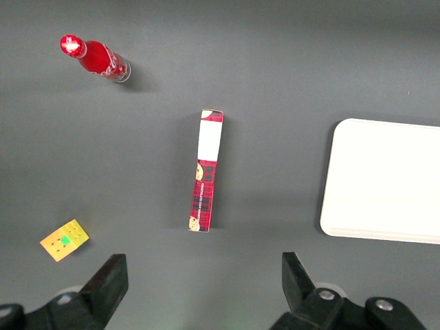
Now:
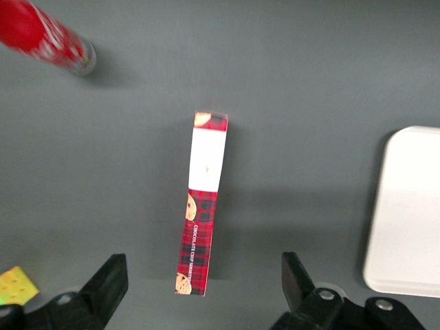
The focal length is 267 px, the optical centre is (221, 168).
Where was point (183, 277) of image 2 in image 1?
[194, 219]
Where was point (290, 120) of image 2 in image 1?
[266, 114]
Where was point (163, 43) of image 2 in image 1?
[178, 61]
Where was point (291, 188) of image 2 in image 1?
[268, 162]
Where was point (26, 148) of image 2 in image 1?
[82, 134]
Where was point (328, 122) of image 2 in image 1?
[293, 115]
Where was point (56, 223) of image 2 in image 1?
[102, 188]
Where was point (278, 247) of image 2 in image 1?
[259, 204]
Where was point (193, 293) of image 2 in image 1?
[201, 230]
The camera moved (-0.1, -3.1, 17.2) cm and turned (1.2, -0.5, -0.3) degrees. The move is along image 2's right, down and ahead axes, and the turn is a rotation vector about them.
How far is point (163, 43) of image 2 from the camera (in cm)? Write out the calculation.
In image 1: (178, 61)
Lens distortion: small
Without the rotation = (178, 61) rotated by (-1.2, 0.5, 0.3) degrees = (181, 67)
Parallax in y = 67 − 43 = 24 px
Pixels from centre = 67 − 168 = -101 px
Depth = (focal length × move down − pixels from centre × move ahead) ÷ parallax = (267 × (-3.1) − (-101) × 17.2) ÷ 24 = (-827.7 − (-1737.2)) ÷ 24 = 909.5 ÷ 24 = 37.9 cm
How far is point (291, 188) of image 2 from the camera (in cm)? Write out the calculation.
In image 1: (268, 162)
Lens distortion: small
Without the rotation = (268, 162) rotated by (-1.2, 0.5, 0.3) degrees = (270, 168)
Parallax in x = 270 − 291 = -21 px
Pixels from centre = 270 − 221 = 49 px
Depth = (focal length × move right − pixels from centre × move ahead) ÷ parallax = (267 × (-0.1) − 49 × 17.2) ÷ (-21) = (-26.7 − 842.8) ÷ (-21) = -869.5 ÷ (-21) = 41.4 cm
